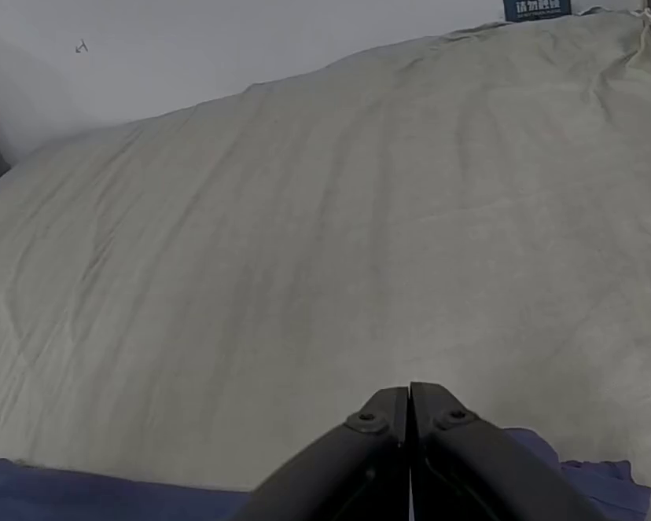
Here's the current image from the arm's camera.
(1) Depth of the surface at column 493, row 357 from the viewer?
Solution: 325 millimetres
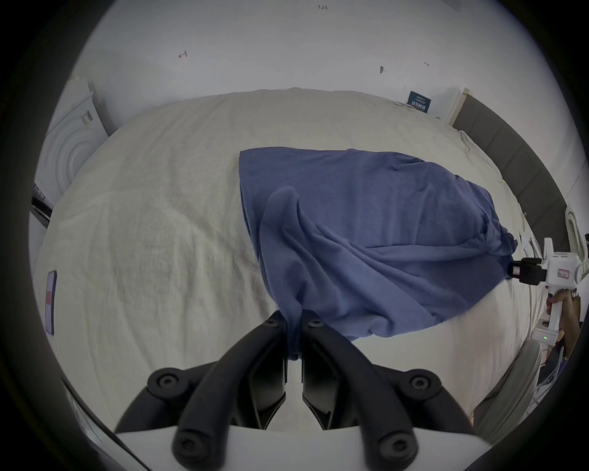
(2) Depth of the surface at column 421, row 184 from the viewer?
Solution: 271 millimetres
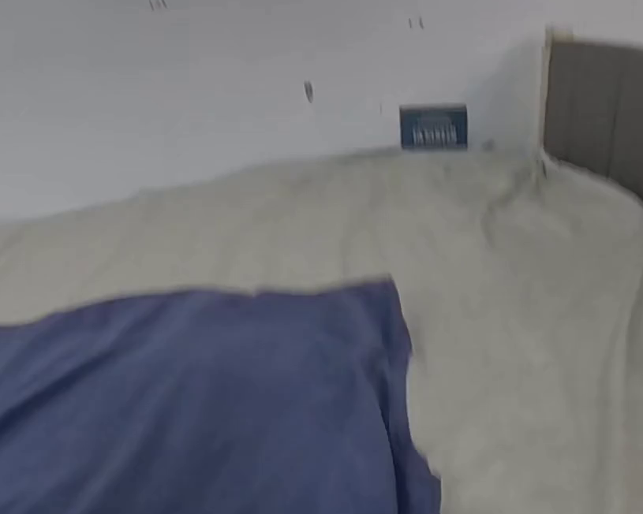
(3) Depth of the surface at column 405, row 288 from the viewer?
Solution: 520 millimetres
